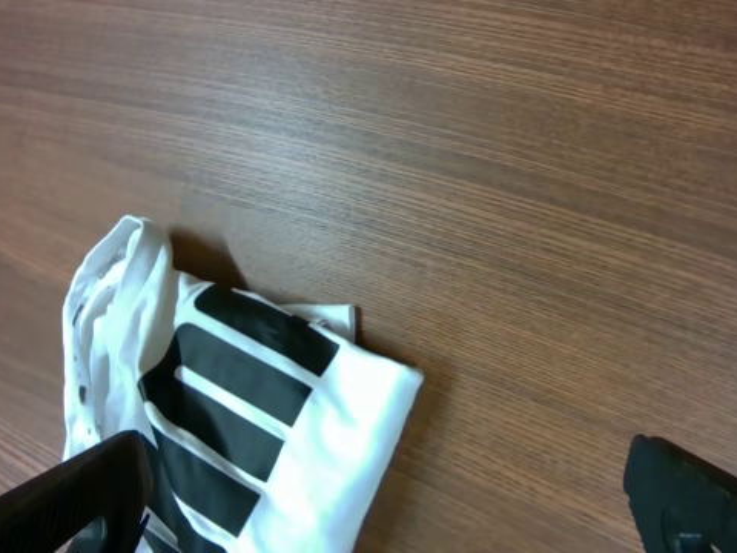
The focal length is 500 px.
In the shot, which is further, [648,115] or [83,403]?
[83,403]

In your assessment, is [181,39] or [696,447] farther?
[181,39]

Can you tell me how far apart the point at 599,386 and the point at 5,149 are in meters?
0.454

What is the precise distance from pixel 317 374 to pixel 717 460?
201mm

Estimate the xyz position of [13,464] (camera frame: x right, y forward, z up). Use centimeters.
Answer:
(-27.4, 39.9, -14.5)

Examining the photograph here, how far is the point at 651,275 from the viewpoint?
238 mm

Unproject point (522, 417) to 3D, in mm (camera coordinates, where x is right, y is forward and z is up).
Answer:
(82, 261, -75)

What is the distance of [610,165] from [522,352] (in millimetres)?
106

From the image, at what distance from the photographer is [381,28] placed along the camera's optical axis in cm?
28.8

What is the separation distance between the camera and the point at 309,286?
0.305m

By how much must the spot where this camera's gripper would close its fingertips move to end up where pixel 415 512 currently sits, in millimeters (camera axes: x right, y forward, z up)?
(22, 188, -100)

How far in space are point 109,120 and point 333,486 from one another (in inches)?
11.52

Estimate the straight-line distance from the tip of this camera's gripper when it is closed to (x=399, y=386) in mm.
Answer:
165

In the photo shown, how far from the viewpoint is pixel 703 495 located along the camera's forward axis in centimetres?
7.1

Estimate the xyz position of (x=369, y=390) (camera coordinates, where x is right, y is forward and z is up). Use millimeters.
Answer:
(1, 259, -59)

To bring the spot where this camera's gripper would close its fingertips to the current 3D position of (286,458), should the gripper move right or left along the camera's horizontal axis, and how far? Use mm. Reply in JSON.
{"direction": "left", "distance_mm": 48}

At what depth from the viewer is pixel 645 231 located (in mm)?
239

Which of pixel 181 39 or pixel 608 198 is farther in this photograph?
pixel 181 39

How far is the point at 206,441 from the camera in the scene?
0.275 meters

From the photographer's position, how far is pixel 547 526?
25.6 centimetres

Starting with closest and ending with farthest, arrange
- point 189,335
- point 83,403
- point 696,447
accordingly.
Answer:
point 696,447, point 189,335, point 83,403

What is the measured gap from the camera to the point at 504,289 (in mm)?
264

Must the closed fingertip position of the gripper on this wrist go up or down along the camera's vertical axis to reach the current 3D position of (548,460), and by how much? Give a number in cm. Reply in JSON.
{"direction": "down", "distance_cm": 6.2}

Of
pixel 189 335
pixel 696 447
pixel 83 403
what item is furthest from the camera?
pixel 83 403

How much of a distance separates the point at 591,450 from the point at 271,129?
0.854 feet

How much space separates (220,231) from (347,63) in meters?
0.132

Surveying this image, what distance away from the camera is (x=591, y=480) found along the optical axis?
24.8cm
